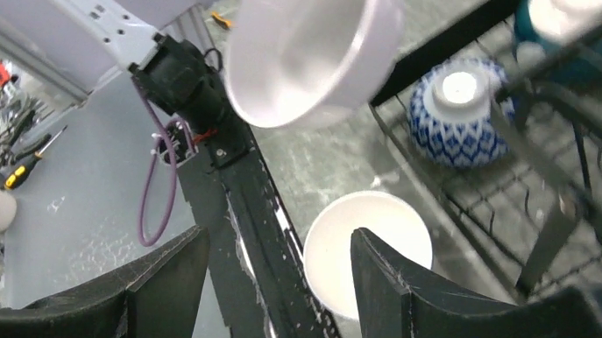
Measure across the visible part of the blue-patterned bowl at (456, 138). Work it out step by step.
Physical span ≈ 10.5 cm
Edges: (456, 60), (459, 167)
Span in pixels = √((459 − 456)² + (167 − 60)²) = 107 px
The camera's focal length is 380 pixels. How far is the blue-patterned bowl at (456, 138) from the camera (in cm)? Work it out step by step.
Depth = focal length × physical span / span in pixels = 380 × 10.5 / 107 = 37.3 cm
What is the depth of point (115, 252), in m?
0.557
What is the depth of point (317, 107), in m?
0.175
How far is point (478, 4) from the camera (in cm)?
39.4
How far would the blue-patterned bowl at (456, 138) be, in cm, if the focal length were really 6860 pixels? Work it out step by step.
Depth = focal length × physical span / span in pixels = 6860 × 10.5 / 107 = 673.2 cm
